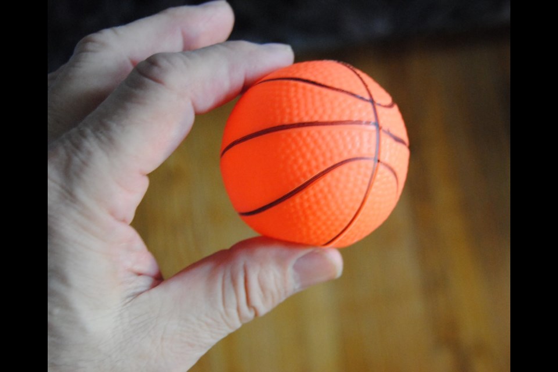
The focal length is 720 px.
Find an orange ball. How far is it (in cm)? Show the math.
Location: (315, 154)
Edge pixels: (226, 188), (402, 121)
Apparent size = sqrt((402 - 226)^2 + (188 - 121)^2) = 188 px
Physical size ≈ 6.2 cm
Distance = focal length * physical size / apparent size = 720 * 6.2 / 188 = 23.7 cm
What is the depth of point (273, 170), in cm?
23.4
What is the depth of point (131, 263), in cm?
24.3
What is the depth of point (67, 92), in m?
0.26
